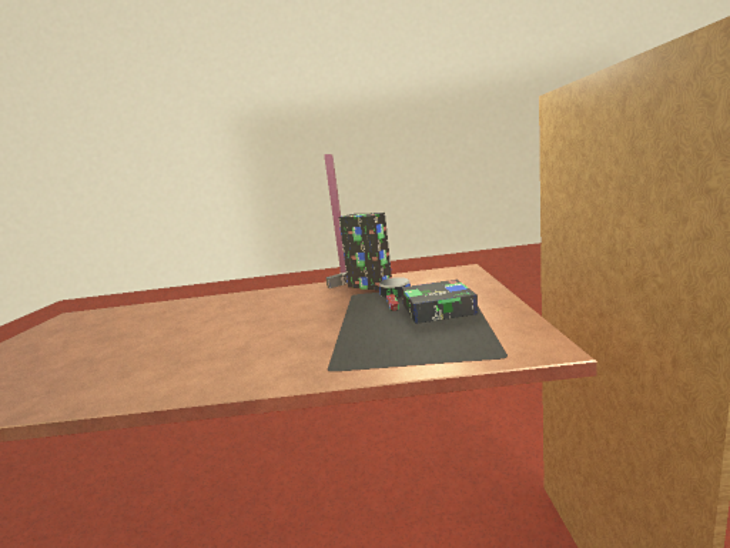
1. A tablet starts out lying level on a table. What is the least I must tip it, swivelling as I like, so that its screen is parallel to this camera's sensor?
76 deg
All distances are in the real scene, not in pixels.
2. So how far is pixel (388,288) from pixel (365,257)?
14 cm
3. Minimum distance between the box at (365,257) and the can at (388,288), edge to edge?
2 cm
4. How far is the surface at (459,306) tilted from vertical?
1 deg
